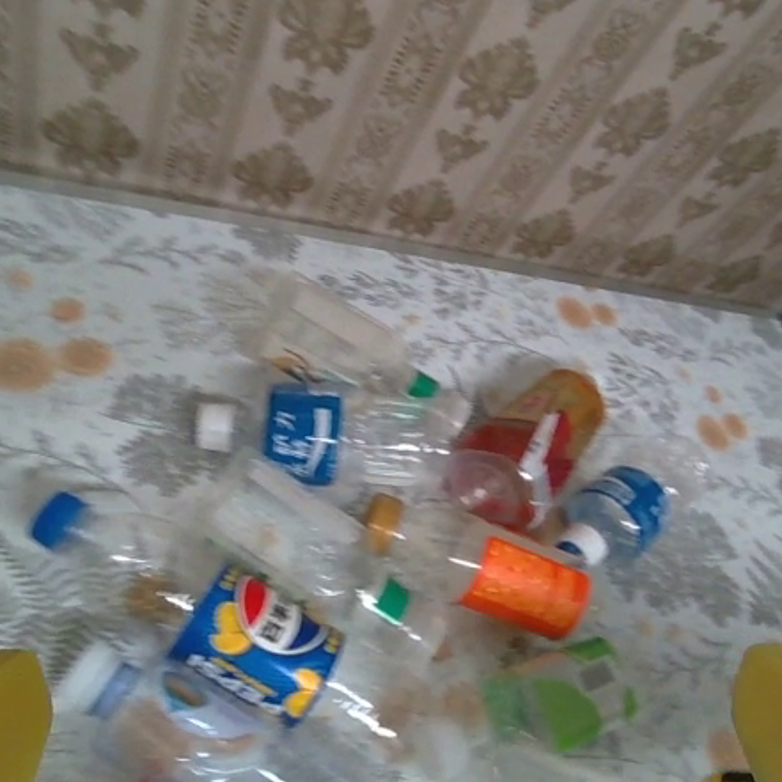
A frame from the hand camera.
**Is the orange-label bottle at (523, 587) sitting left or right of the fingertips?**
For the orange-label bottle at (523, 587), it's right.

**Is the green-label bottle at (557, 699) sitting left or right of the fingertips?**
For the green-label bottle at (557, 699), it's right.

**Is the Pepsi-label bottle at (254, 639) sitting left or right of the fingertips?**
For the Pepsi-label bottle at (254, 639), it's left.

**How far from the camera would you say the green-label bottle at (557, 699) is?**
40.1cm.

**What forward advance puts the fingertips level with the Pepsi-label bottle at (254, 639)?**
Around 19.7cm to go.

**Up or down relative to the camera picture to get the arm pointing at the green-label bottle at (557, 699)?**
Head down to aim at the green-label bottle at (557, 699).

**What distance is the orange-label bottle at (523, 587) from the camera at?**
43.3cm.

